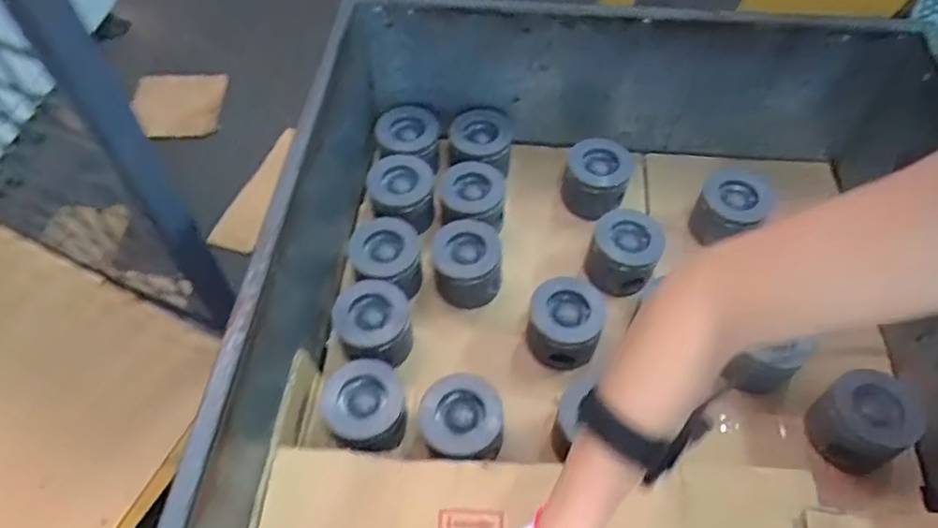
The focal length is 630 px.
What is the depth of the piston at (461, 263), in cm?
81.8
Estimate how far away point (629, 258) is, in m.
0.792
